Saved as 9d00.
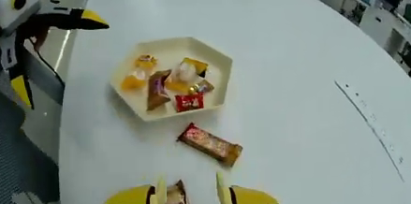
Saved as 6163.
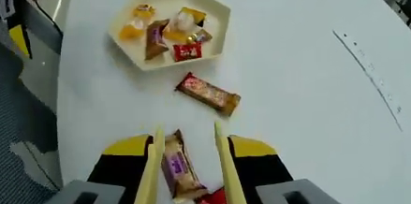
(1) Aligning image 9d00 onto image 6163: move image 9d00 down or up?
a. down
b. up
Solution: b
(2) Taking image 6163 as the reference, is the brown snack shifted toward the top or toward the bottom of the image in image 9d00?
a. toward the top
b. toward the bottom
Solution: b
